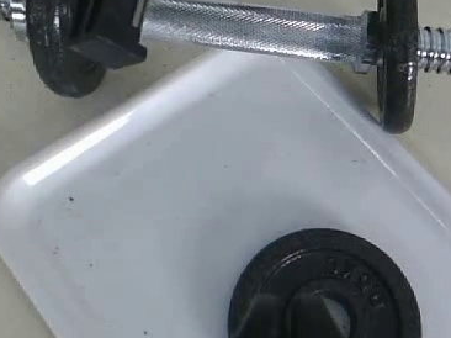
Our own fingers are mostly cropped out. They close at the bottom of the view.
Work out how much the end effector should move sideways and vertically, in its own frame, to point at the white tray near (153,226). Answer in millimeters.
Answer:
70 left, 59 down
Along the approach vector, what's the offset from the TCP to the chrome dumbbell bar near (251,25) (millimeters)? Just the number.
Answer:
202
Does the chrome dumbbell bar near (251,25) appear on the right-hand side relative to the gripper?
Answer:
no
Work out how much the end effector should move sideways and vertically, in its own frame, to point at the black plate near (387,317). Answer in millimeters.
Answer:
45 right, 94 down
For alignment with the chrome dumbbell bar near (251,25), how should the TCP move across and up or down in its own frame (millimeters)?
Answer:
20 left, 36 up
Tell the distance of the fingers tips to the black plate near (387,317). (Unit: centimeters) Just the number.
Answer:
18.0
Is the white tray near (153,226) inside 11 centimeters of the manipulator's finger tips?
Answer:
no
